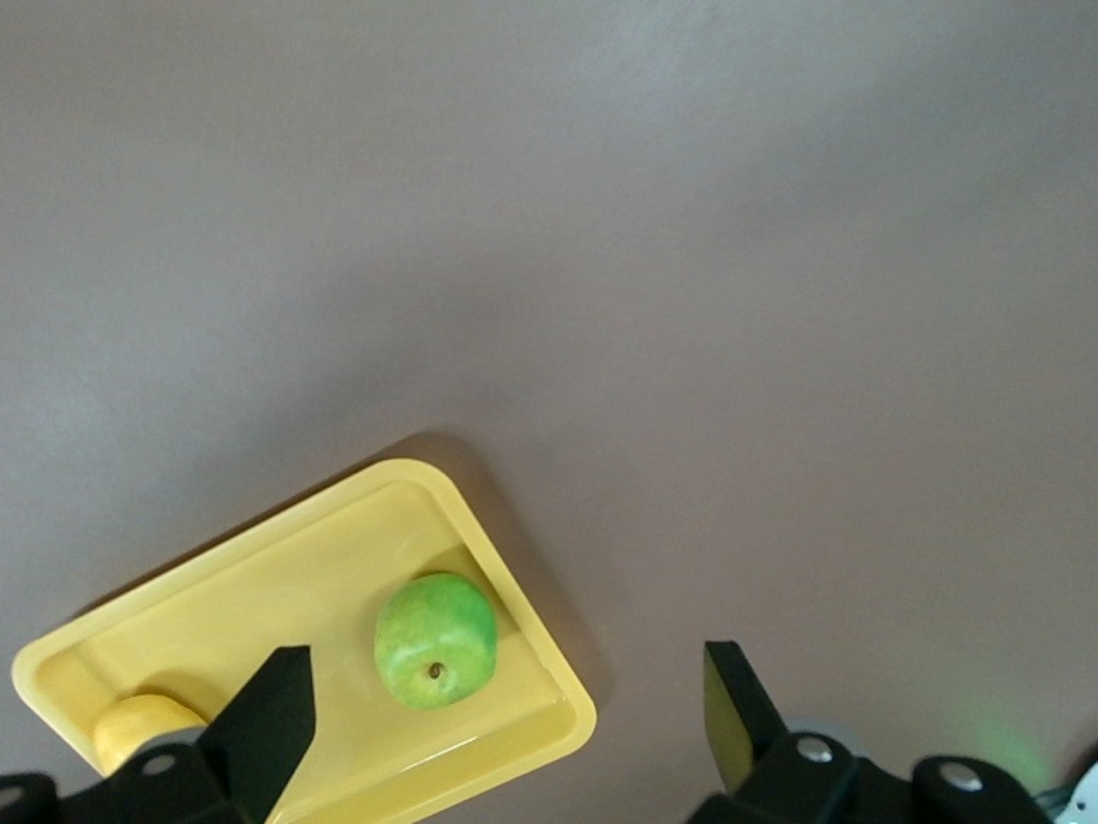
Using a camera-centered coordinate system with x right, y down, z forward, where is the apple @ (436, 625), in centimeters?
-7.0, 12.7, 39.8
